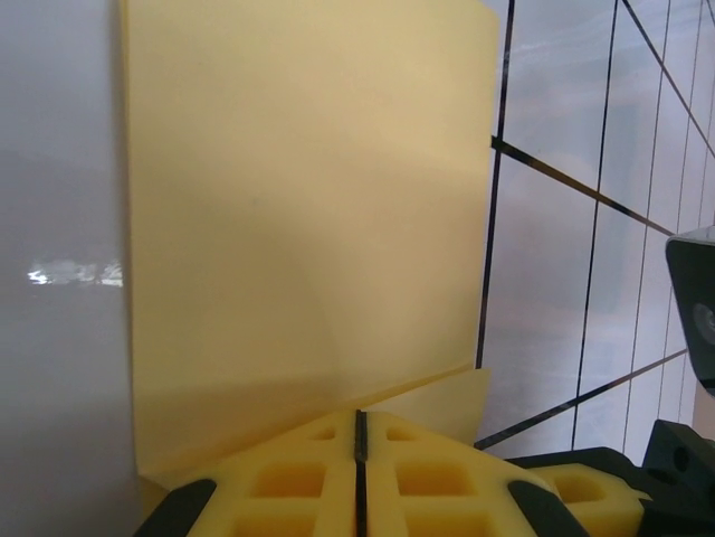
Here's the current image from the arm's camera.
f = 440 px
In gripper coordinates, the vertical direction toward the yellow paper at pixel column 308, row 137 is up.
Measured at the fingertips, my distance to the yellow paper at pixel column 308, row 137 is 6 cm.
